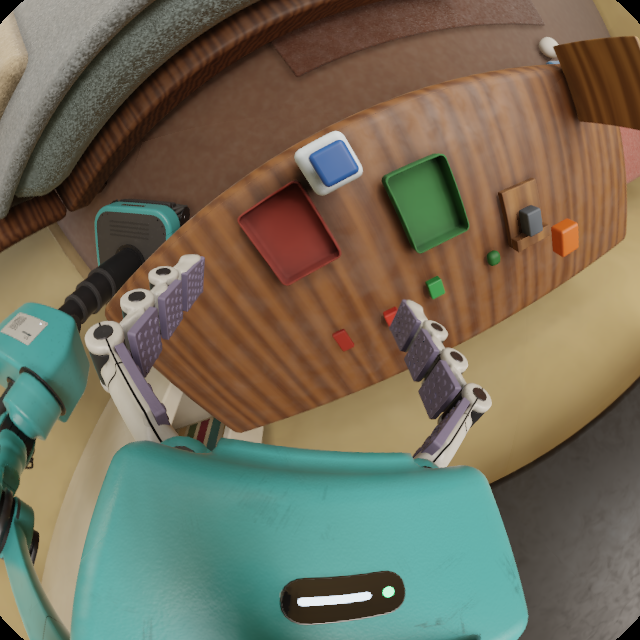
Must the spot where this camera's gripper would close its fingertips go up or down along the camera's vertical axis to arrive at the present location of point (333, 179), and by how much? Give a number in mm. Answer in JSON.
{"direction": "up", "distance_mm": 105}

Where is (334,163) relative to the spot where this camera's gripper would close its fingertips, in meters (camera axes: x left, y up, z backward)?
(-0.022, 0.117, -0.047)

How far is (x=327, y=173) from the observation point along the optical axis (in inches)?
7.88

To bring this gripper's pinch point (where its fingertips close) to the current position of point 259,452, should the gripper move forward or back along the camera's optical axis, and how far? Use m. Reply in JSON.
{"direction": "back", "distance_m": 0.103}

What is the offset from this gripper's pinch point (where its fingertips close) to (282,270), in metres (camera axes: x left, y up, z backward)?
(0.055, 0.070, -0.293)

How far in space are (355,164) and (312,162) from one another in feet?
0.121

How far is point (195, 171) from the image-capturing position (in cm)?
102.3

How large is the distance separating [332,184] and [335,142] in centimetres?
3.8

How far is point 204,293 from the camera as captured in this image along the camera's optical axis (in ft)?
1.518

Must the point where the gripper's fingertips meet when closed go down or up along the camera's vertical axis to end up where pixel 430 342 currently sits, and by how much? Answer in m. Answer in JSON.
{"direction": "down", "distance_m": 0.026}

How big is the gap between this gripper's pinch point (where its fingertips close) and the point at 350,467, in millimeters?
112

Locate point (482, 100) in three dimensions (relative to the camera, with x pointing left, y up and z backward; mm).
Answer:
(-273, 369, -270)

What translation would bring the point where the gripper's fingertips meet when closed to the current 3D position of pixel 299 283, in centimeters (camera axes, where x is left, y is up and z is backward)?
(2.7, 5.0, -31.3)

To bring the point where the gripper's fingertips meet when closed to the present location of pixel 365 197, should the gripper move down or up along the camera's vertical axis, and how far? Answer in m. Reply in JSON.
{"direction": "up", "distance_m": 0.178}

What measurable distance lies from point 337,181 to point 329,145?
3.3cm

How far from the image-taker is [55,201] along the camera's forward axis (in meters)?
0.699

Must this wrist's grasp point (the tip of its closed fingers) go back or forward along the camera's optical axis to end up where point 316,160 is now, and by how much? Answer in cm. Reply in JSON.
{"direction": "forward", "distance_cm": 4.5}

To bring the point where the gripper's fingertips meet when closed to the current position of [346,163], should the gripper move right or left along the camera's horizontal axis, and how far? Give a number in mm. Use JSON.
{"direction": "right", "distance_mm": 32}

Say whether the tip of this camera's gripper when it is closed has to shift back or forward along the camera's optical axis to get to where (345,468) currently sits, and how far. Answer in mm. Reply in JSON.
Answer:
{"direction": "back", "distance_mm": 102}

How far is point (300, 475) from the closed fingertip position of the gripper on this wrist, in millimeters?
116
